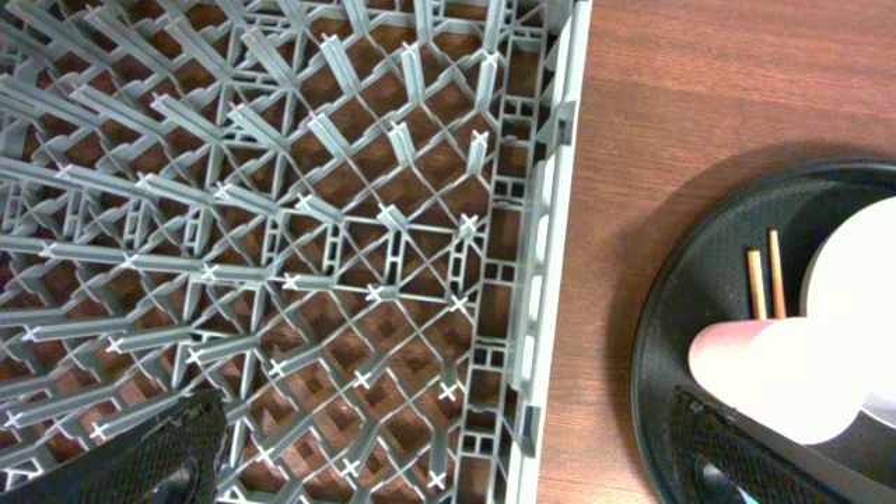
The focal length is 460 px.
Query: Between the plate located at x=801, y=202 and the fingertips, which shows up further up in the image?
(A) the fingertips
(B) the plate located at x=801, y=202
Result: B
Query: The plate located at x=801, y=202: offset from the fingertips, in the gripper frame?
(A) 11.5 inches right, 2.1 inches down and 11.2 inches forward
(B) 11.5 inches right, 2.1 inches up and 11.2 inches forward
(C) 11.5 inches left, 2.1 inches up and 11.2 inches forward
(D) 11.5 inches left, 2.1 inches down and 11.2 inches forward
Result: A
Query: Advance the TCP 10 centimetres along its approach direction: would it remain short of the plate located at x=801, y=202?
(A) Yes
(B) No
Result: A
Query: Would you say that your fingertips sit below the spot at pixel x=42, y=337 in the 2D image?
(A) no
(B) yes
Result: B
